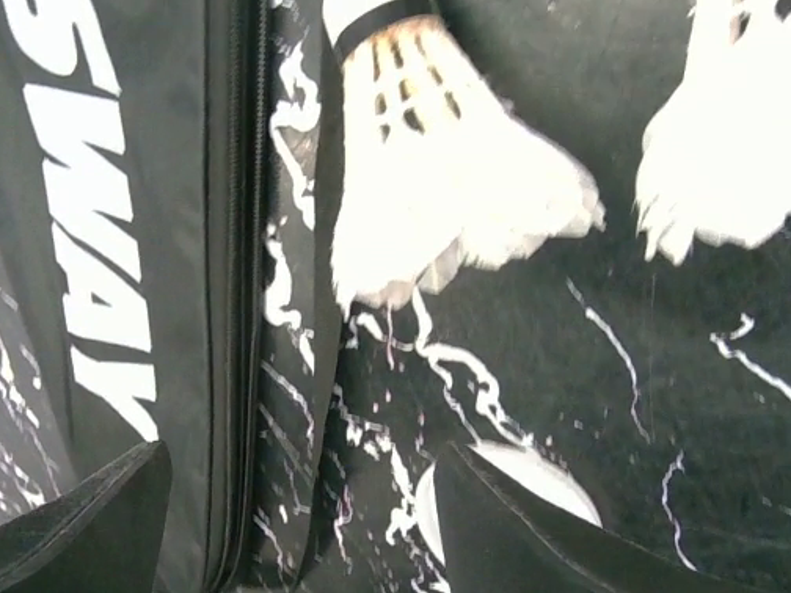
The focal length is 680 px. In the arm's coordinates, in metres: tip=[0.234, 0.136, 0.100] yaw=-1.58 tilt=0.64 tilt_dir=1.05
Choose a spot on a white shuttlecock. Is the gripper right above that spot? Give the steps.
White shuttlecock: pixel (785, 135)
Spot straight below the gripper: (458, 309)
Gap right in the picture ≈ 0.066 m
Gap up in the picture ≈ 0.073 m
Picture right, in the arm's axes = (cos(yaw), sin(yaw)) = (cos(-1.58), sin(-1.58)) = (-0.009, -1.000)
Picture up, in the arm's axes = (-sin(yaw), cos(yaw)) = (1.000, -0.009)
Move = gap right × picture right + gap up × picture up = 0.066 × (-0.009, -1.000) + 0.073 × (1.000, -0.009) = (0.072, -0.067) m
Target = tip + move = (0.234, 0.136) + (0.072, -0.067) = (0.306, 0.069) m
Distance to move = √(0.072² + (-0.067)²) = 0.098 m
Lined up (within 0.02 m)? 0.098 ≥ 0.02, so no
